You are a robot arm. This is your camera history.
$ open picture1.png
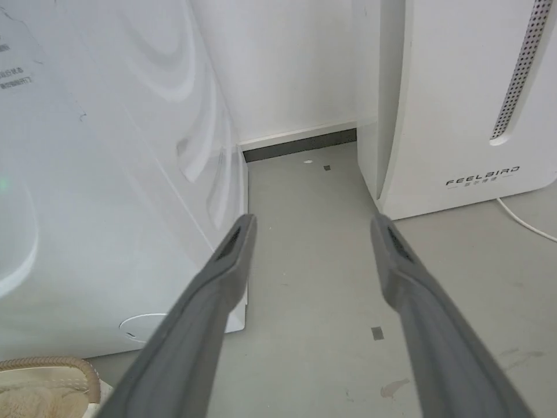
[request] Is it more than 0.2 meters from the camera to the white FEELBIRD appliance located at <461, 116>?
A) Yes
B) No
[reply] A
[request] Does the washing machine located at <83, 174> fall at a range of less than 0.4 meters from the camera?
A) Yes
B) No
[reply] A
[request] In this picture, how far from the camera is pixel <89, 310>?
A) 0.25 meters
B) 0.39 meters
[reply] B
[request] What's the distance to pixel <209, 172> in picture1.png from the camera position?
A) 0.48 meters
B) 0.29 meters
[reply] A
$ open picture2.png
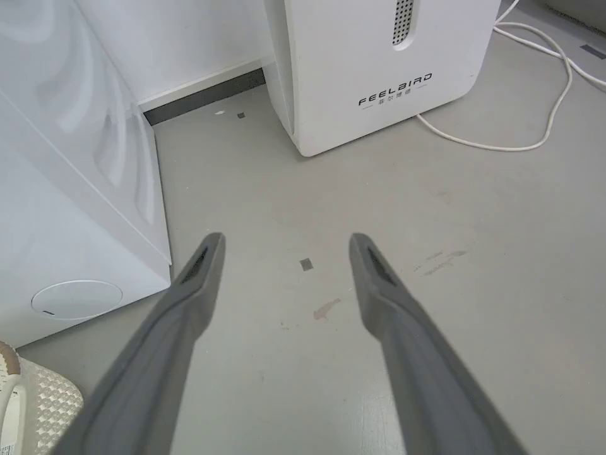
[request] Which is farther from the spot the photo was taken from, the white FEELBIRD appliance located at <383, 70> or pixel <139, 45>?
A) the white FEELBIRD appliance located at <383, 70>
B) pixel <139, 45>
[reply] B
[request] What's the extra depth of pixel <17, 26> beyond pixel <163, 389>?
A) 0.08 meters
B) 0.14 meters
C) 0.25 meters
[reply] C
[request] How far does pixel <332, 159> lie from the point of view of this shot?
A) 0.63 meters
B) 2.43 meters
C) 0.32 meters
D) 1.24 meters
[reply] A
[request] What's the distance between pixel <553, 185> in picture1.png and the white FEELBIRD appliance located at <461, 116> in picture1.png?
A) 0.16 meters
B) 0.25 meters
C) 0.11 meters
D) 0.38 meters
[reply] D
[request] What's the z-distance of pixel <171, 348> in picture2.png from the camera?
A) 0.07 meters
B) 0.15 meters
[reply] A
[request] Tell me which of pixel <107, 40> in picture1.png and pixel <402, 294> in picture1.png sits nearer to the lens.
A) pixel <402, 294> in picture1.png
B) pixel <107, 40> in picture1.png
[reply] A
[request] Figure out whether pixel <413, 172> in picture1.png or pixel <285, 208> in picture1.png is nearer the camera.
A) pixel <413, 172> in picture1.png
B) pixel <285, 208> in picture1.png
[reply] A
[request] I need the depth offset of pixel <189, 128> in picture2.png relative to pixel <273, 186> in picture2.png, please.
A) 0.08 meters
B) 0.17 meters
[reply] B
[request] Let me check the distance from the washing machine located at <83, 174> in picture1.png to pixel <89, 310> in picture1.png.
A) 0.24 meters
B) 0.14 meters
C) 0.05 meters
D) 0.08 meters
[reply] A
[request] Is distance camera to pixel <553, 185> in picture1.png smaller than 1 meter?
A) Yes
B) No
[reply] A
